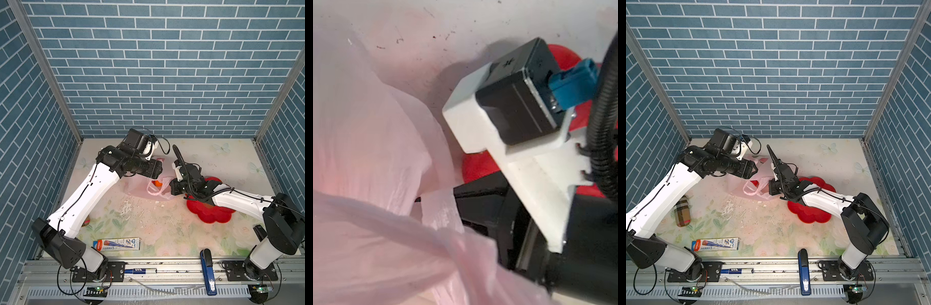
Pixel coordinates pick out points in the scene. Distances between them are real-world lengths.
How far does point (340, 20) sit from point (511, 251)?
324 mm

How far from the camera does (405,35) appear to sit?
0.42m

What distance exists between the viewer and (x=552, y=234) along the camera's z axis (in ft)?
0.63

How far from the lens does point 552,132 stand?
160 millimetres

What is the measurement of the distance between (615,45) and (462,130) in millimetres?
74

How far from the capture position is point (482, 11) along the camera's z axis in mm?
470

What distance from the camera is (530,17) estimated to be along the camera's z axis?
19.67 inches

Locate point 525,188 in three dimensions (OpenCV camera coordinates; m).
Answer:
(0.027, 0.017, 0.178)

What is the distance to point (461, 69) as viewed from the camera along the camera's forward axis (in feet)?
1.44

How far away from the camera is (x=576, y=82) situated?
0.15 m

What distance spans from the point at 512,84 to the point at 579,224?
0.293 feet

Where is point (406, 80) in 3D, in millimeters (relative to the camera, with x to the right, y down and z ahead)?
(-74, -80, 407)

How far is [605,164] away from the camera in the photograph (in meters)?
0.16

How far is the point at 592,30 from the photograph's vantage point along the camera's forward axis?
0.54 meters

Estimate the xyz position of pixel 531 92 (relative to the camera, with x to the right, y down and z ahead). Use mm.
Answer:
(25, -23, 152)

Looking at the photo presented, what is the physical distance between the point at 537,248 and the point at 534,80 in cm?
9.3

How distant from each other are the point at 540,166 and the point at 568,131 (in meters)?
0.02
